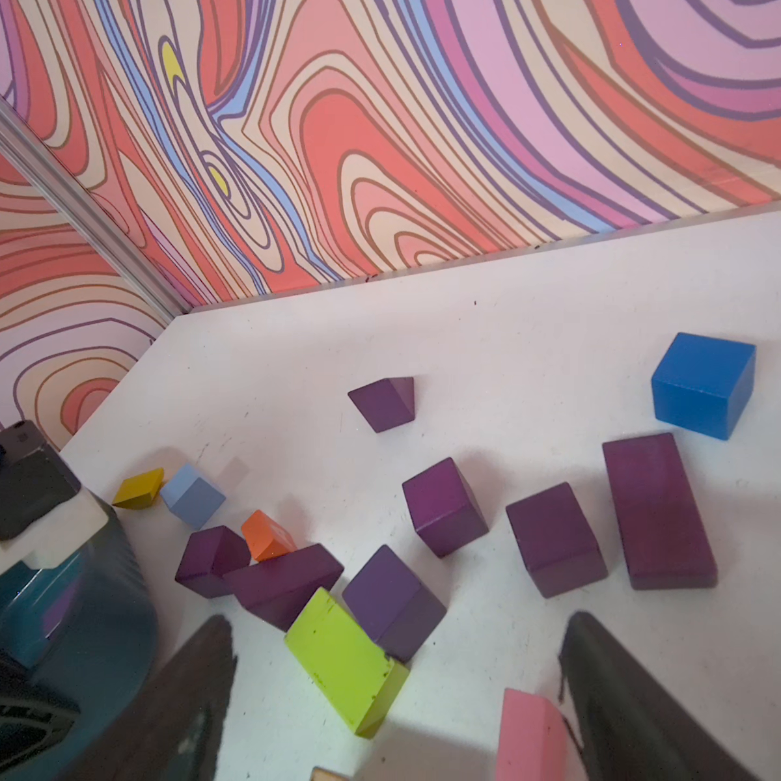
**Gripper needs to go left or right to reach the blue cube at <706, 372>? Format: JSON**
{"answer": "right"}

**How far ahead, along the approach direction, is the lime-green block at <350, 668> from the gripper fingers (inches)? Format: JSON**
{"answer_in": 2.5}

